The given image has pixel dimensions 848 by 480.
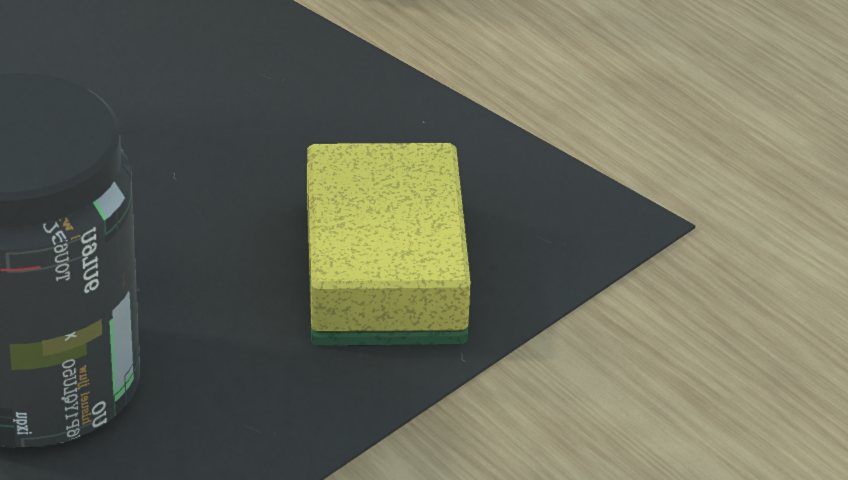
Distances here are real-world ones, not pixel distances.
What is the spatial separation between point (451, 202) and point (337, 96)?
0.12 m

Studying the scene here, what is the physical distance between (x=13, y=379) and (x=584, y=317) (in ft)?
0.74

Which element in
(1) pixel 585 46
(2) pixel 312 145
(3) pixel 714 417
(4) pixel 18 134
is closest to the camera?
(4) pixel 18 134

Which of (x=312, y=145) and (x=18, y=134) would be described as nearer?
(x=18, y=134)

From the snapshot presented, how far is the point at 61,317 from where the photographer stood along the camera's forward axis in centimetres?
92.4

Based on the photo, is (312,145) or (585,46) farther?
(585,46)

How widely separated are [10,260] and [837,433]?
1.000 feet

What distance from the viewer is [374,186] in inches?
41.01

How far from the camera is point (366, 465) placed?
964mm

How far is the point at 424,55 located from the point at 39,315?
11.83 inches

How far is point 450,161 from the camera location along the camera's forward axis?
1.06 m

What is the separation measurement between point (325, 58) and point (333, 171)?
0.13m

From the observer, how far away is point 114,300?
94.0 centimetres

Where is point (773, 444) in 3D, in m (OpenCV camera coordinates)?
(0.126, 0.074, 0.979)

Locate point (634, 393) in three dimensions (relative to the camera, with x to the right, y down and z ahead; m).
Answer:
(0.077, 0.056, 0.999)

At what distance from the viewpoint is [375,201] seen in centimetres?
103.4

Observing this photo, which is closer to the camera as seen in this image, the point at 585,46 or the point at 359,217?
the point at 359,217

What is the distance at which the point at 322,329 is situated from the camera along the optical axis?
3.302ft

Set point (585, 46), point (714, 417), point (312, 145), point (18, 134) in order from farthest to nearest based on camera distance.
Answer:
point (585, 46) > point (312, 145) > point (714, 417) > point (18, 134)

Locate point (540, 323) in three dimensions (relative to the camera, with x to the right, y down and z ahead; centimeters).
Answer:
(4.4, 3.2, 102.7)

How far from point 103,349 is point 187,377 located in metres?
0.06

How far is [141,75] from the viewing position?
114.9cm

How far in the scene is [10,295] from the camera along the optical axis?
2.996 ft
